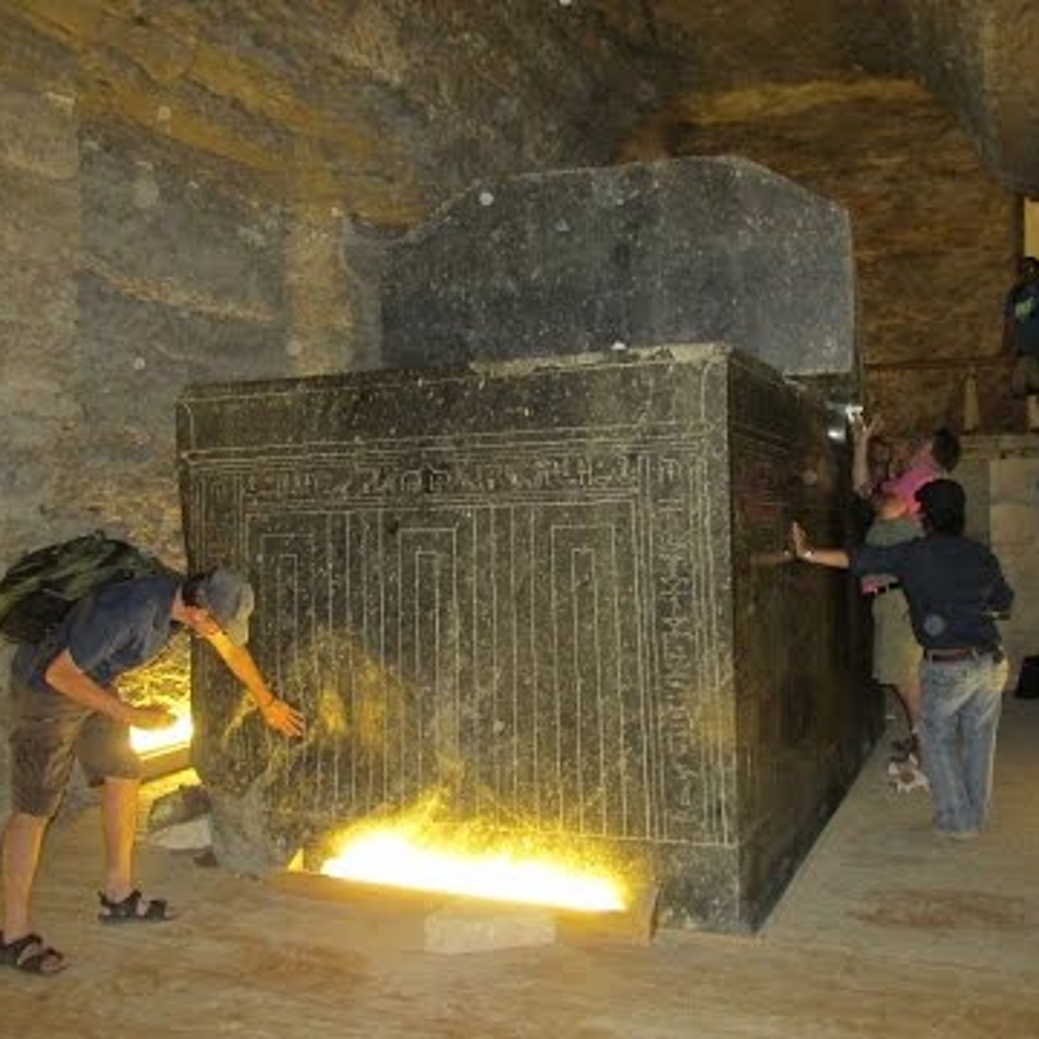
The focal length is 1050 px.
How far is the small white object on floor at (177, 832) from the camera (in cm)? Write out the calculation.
Edge pixels: (150, 842), (210, 825)
True size ≈ 20.9 cm
Size in the image = √((210 - 150)² + (842 - 825)²) = 62 px
Distance from the camera = focal length × true size / size in the image = 1050 × 20.9 / 62 = 354.0 cm
